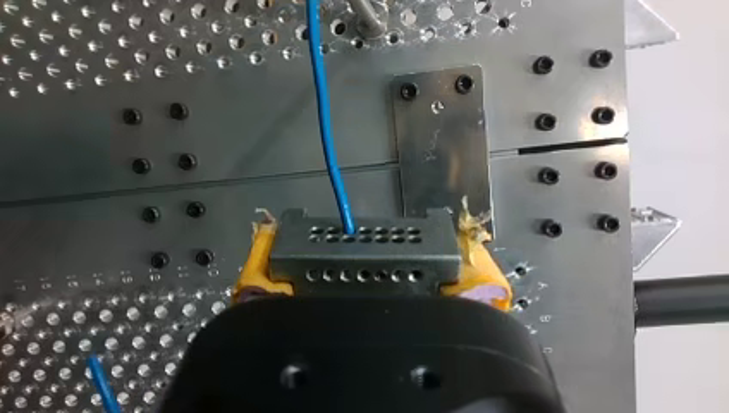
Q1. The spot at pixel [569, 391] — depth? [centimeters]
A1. 31.3 cm

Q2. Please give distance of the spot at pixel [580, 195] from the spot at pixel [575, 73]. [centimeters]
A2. 6.7 cm

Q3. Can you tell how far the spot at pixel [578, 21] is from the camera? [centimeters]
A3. 27.5 cm

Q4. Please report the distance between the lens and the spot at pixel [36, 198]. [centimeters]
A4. 33.9 cm

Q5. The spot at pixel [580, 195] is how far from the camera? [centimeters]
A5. 29.0 cm

